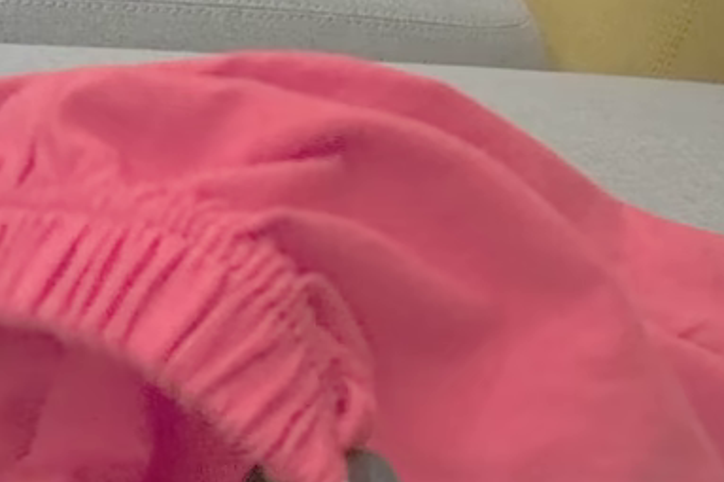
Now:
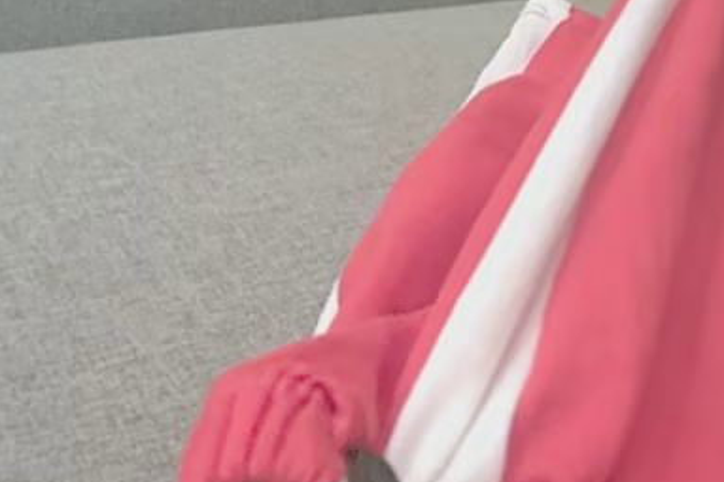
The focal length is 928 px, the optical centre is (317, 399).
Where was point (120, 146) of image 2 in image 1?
hidden
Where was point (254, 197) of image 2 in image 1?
hidden
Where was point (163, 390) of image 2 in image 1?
hidden
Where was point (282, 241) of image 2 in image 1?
hidden
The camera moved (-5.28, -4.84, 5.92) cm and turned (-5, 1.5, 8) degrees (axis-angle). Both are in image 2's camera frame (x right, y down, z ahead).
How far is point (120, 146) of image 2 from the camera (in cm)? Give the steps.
Same point in image 1: hidden, so can't triangulate
Depth by eye ≈ 25.6 cm
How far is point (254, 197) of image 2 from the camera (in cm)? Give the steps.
Same point in image 1: hidden, so can't triangulate
Depth by eye ≈ 24.0 cm
